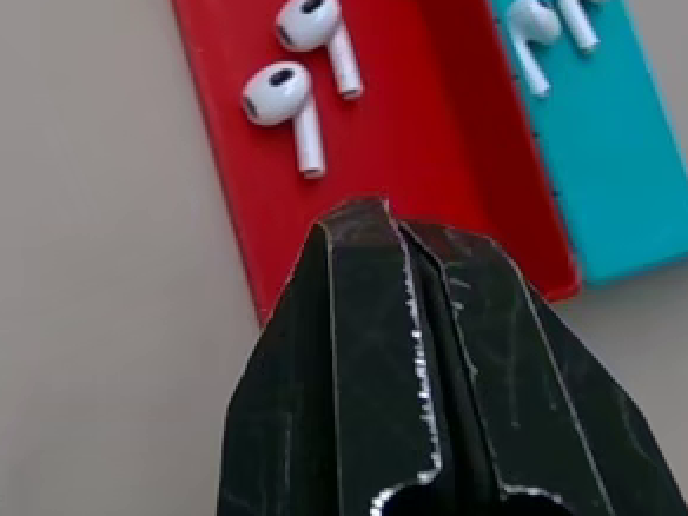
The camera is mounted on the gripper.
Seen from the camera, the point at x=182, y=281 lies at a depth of 228 millimeters.
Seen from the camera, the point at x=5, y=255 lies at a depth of 214 millimeters.
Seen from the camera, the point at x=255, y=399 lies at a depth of 69 millimeters.
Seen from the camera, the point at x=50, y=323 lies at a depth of 215 millimeters.
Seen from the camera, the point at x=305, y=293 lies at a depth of 78 millimeters.
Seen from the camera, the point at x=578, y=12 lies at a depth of 279 millimeters.
